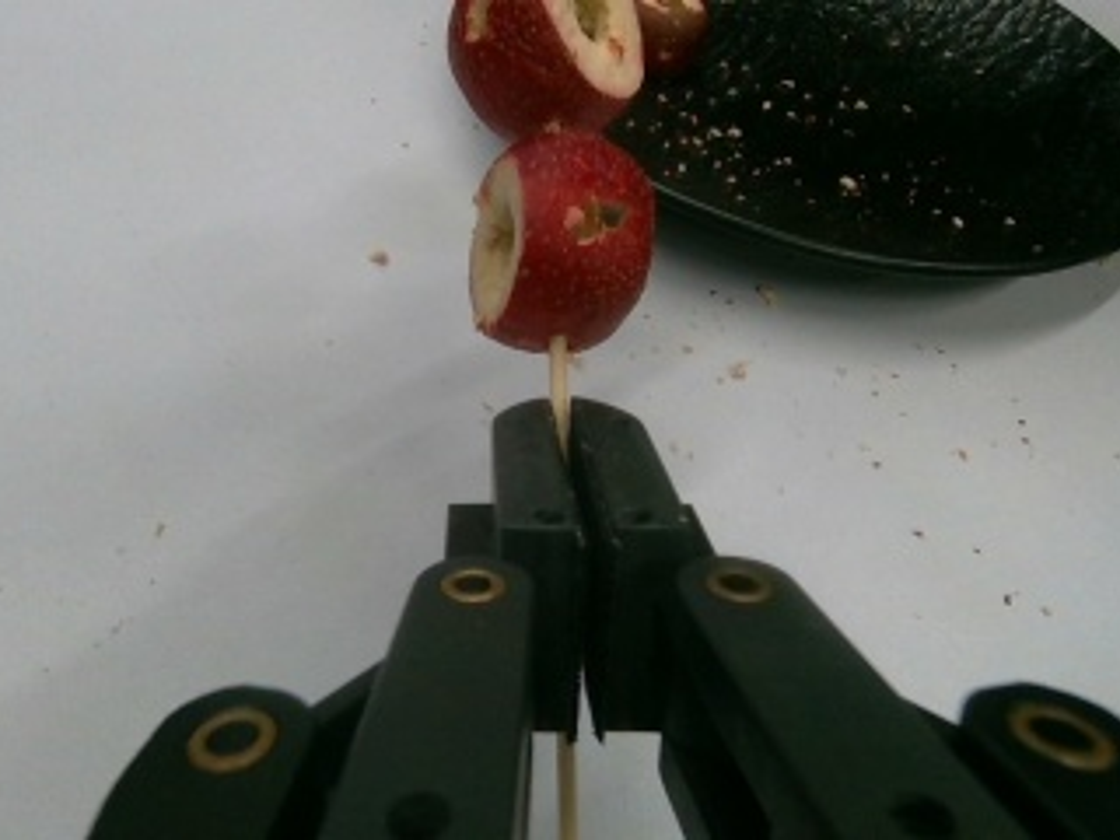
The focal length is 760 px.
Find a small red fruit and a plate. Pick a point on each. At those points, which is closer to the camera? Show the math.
Small red fruit: pixel (561, 236), depth ~ 8.4 cm
Plate: pixel (932, 138), depth ~ 22.8 cm
Compare the depths: 8.4 < 22.8
Closer to the camera: small red fruit
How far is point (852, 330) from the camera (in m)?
0.188
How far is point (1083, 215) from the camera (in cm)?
19.4
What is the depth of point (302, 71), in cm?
23.3
